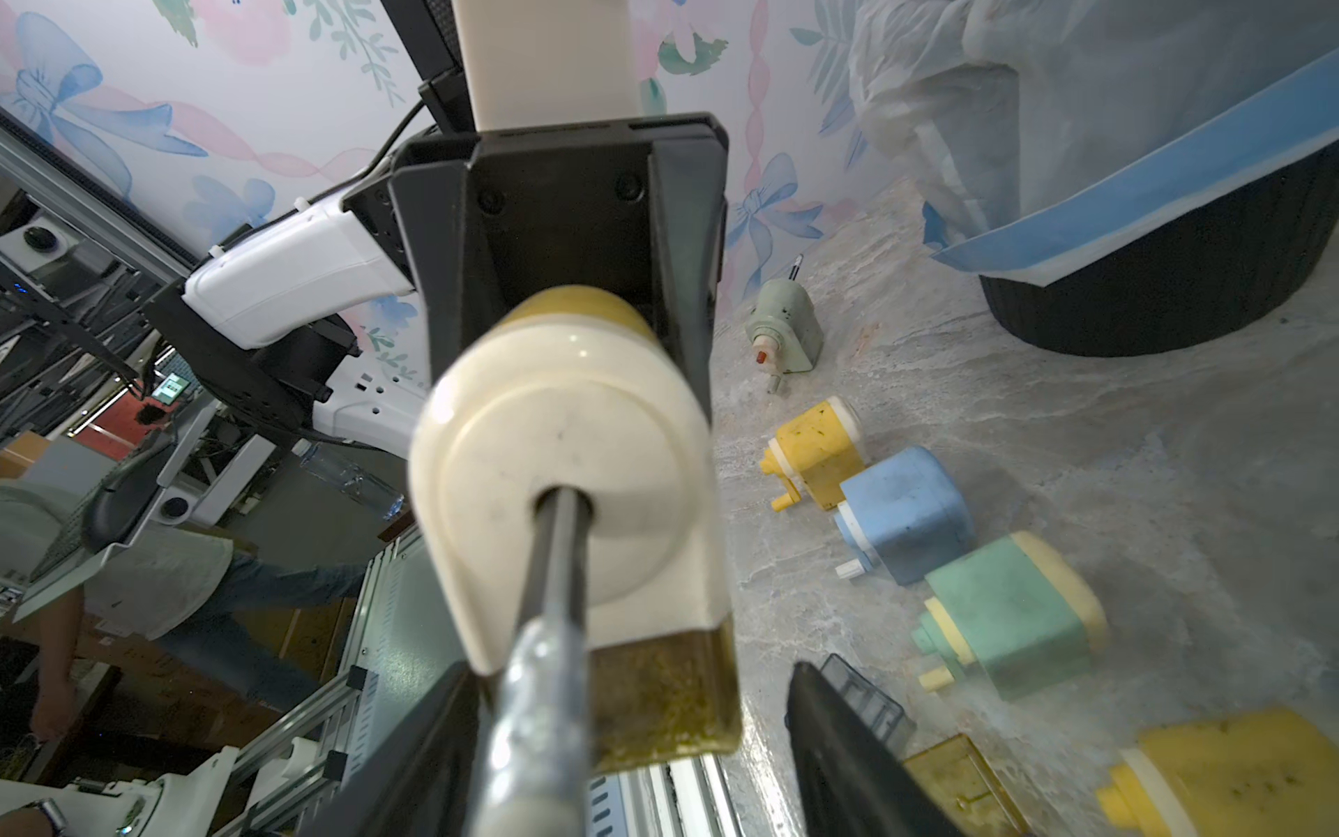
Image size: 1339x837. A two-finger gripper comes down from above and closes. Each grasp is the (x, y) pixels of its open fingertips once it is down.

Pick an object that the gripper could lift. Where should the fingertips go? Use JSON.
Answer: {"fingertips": [[747, 346], [812, 292]]}

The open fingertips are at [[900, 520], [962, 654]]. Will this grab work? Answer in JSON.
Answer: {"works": false, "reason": "finger_hits_object"}

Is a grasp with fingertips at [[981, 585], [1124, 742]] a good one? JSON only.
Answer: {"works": false, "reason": "finger_hits_object"}

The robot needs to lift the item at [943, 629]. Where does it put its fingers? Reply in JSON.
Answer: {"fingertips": [[995, 535], [1084, 699]]}

